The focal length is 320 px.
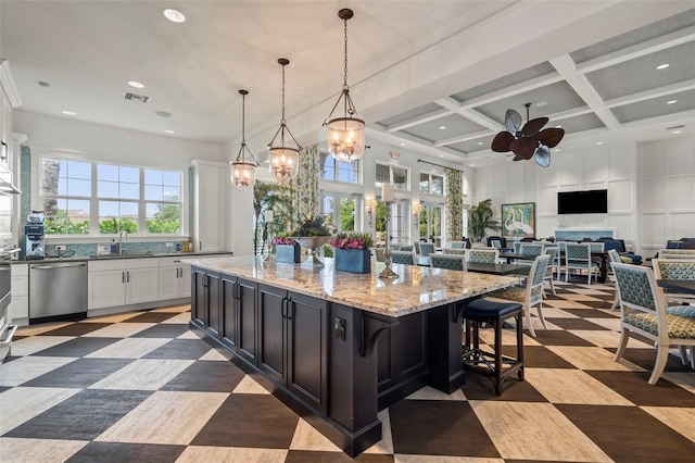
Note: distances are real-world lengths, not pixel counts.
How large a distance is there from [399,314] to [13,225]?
5.72 meters

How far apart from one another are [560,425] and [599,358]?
156 centimetres

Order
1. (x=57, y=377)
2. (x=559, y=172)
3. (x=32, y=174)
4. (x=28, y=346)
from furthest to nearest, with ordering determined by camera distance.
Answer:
(x=559, y=172), (x=32, y=174), (x=28, y=346), (x=57, y=377)

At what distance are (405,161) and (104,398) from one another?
903 centimetres

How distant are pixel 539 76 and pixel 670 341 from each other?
14.4 ft

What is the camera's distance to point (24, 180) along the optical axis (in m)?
4.75

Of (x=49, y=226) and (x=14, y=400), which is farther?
(x=49, y=226)

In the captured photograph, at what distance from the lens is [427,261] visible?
5594 mm

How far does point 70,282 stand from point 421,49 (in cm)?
547

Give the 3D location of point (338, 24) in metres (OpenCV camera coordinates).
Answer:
(-0.08, -1.78, 2.79)

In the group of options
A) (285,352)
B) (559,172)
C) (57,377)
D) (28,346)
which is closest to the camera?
(285,352)

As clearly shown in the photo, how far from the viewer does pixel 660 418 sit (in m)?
2.15

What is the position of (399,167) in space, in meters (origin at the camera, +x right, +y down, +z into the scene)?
(1.59, -1.96, 10.01)

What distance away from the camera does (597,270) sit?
805 cm

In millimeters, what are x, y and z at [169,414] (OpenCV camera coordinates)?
(-1244, 1282, 2271)

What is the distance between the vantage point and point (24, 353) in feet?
11.0

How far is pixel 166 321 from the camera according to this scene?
15.2ft

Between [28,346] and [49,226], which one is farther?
[49,226]

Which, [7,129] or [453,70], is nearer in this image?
[453,70]

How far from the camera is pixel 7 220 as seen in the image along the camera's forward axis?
134 inches

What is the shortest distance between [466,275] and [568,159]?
10.5m

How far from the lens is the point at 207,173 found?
619cm

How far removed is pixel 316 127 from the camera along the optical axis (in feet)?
14.6
